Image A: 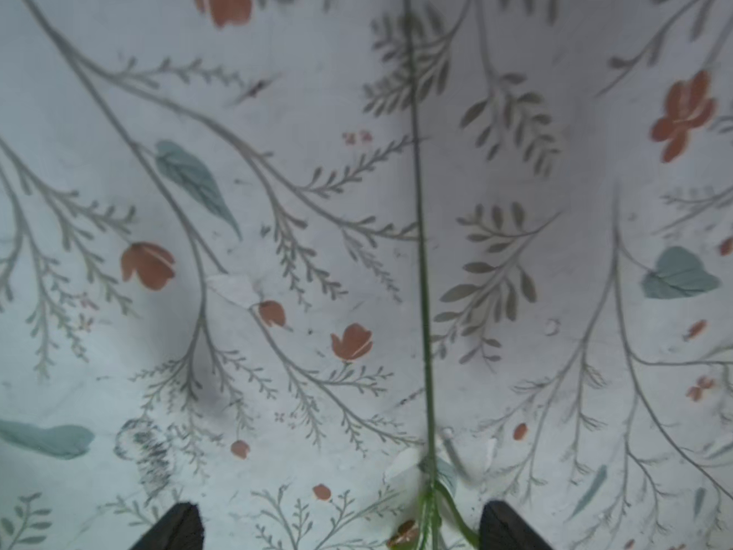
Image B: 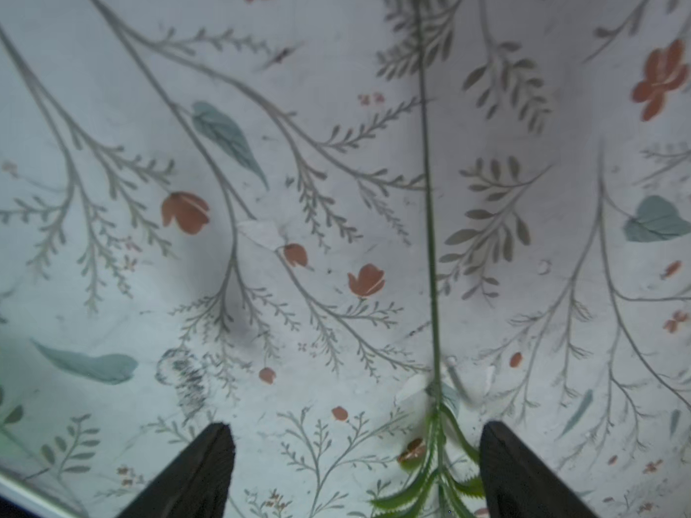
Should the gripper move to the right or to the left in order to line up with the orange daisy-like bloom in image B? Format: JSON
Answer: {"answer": "right"}
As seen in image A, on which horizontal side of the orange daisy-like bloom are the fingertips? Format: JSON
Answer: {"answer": "left"}
